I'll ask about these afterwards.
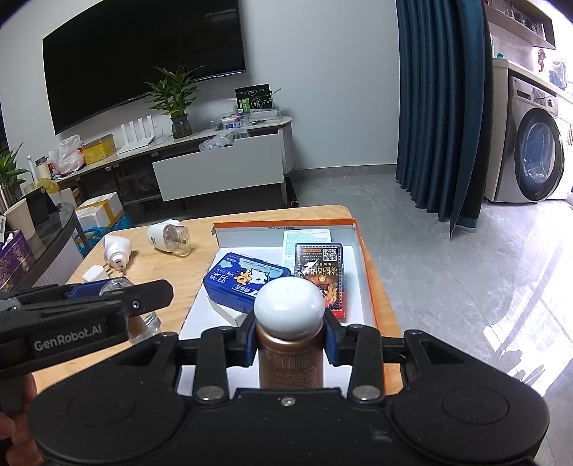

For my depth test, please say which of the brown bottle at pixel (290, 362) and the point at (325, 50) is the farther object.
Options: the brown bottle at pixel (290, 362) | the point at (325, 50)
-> the point at (325, 50)
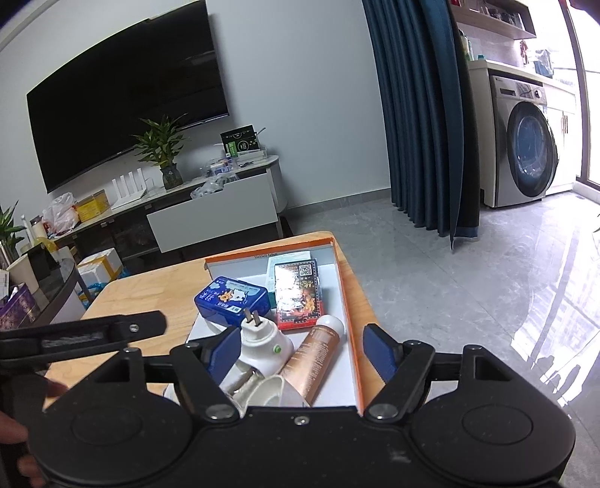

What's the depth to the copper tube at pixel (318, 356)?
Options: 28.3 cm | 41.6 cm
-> 28.3 cm
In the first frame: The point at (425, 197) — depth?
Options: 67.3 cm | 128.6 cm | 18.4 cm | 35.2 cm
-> 128.6 cm
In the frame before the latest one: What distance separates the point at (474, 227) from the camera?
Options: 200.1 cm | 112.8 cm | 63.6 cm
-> 112.8 cm
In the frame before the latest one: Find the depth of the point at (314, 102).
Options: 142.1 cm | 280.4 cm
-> 142.1 cm
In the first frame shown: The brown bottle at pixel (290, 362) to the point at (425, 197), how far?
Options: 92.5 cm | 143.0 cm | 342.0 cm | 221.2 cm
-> 143.0 cm
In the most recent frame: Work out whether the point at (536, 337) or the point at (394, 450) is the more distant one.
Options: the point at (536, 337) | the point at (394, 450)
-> the point at (536, 337)
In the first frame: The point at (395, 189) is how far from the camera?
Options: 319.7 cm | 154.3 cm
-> 154.3 cm
